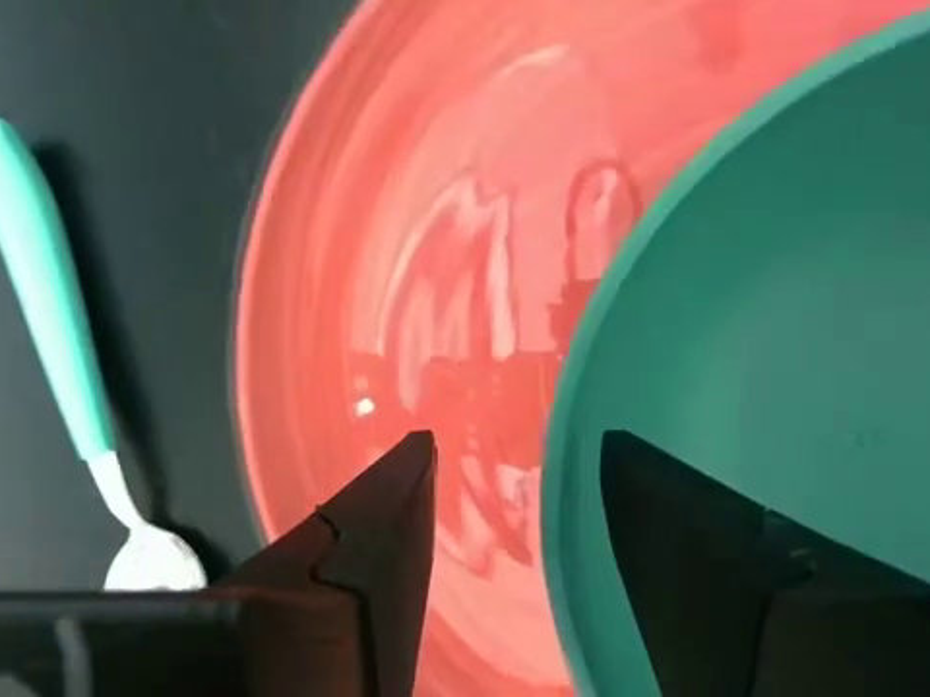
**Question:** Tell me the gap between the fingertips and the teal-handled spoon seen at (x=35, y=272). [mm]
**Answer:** I'd put it at 161 mm.

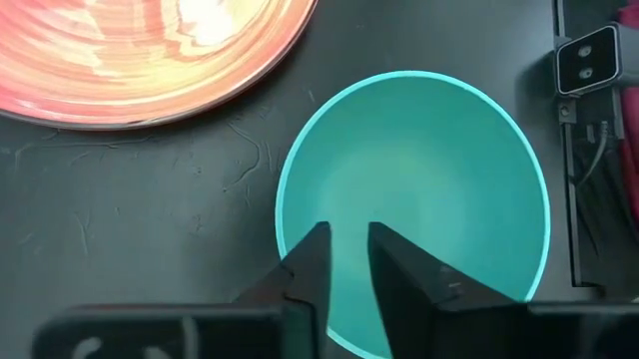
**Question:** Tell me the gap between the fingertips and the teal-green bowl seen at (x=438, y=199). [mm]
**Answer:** I'd put it at 138 mm.

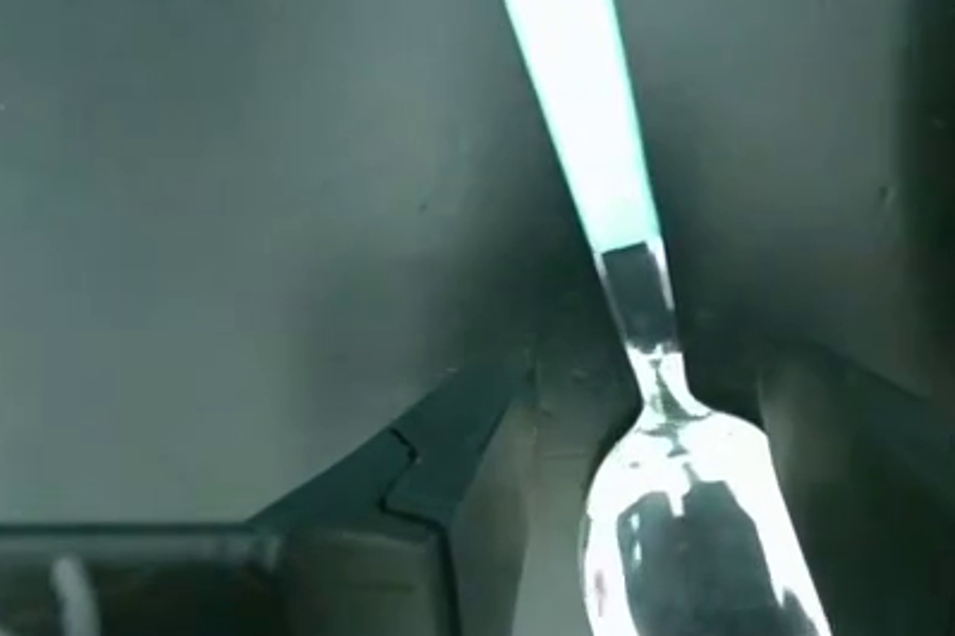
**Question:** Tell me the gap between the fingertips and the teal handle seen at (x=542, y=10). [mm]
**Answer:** I'd put it at 52 mm.

